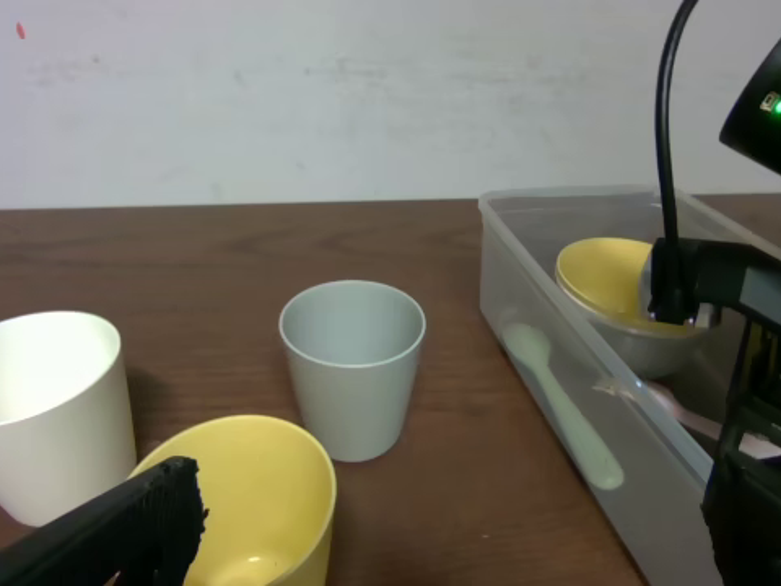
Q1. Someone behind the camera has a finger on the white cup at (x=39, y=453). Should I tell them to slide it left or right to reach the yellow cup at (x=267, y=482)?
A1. right

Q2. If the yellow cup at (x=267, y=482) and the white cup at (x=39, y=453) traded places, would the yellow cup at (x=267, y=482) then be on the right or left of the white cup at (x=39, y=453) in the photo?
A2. left

